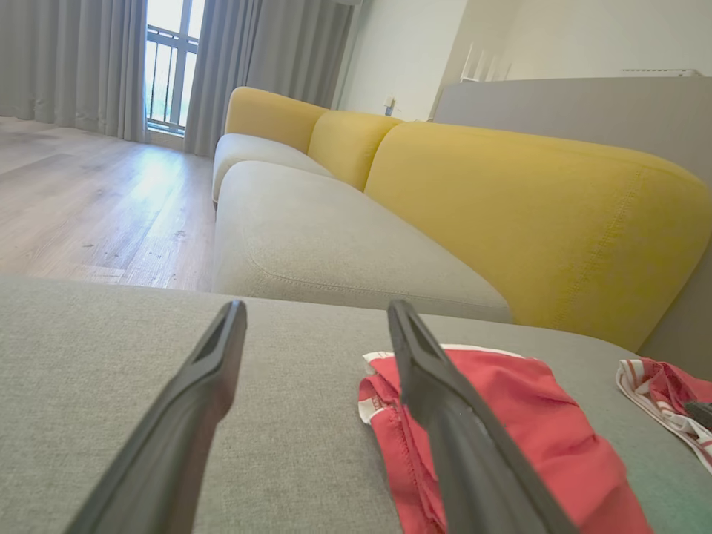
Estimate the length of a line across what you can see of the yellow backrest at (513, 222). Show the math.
True size ≈ 110.6 cm
Opposite edges: (366, 187), (695, 265)
Size in pixels = √((695 - 366)² + (265 - 187)²) = 338 px
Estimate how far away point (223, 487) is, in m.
0.180
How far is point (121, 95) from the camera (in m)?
3.028
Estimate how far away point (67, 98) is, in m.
2.958
